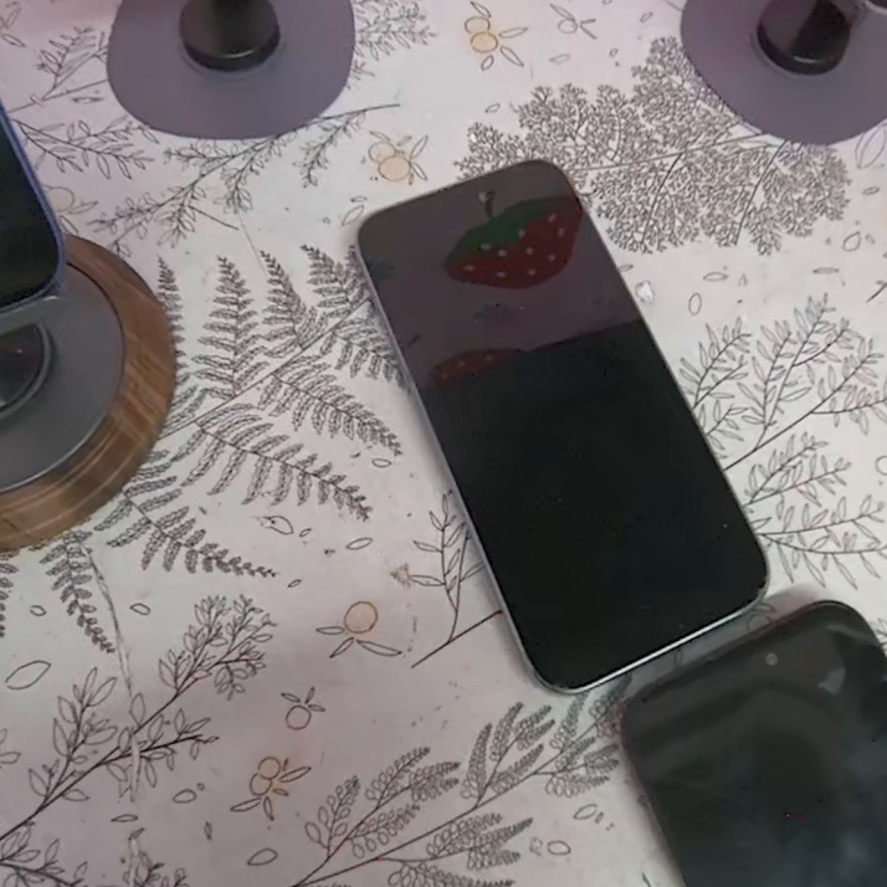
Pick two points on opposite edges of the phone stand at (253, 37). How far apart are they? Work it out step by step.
Actual size ≈ 8.2 cm
Opposite edges: (111, 37), (353, 37)
Size in the image = 353 - 111 = 242 px
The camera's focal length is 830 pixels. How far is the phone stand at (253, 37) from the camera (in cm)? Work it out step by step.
Distance from the camera = focal length × actual size / size in the image = 830 × 8.2 / 242 = 28.1 cm
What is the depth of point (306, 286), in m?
0.258
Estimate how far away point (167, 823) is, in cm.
20.1
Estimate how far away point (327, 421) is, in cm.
24.2
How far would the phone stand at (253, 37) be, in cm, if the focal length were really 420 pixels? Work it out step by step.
Distance from the camera = focal length × actual size / size in the image = 420 × 8.2 / 242 = 14.2 cm
